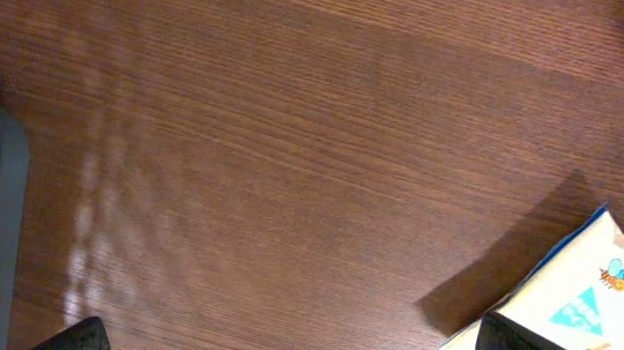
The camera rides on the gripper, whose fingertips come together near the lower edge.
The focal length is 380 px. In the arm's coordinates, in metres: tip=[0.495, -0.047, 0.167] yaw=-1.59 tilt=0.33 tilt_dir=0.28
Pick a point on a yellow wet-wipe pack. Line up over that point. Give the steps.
Yellow wet-wipe pack: pixel (586, 299)
Where the gripper would land: (318, 216)
Gap right in the image ≈ 0.171 m
Gap up in the image ≈ -0.046 m
Image right, in the arm's axes = (cos(yaw), sin(yaw)) = (cos(-1.59), sin(-1.59)) = (-0.019, -1.000)
Image up, in the arm's axes = (-sin(yaw), cos(yaw)) = (1.000, -0.019)
Move = gap right · image right + gap up · image up = 0.171 · (-0.019, -1.000) + (-0.046) · (1.000, -0.019) = (-0.049, -0.170) m
New position = tip + move = (0.495, -0.047) + (-0.049, -0.170) = (0.446, -0.217) m
Length of the move = √((-0.049)² + (-0.170)²) = 0.177 m
Lined up to begin with (within 0.02 m)? 0.177 ≥ 0.02, so no
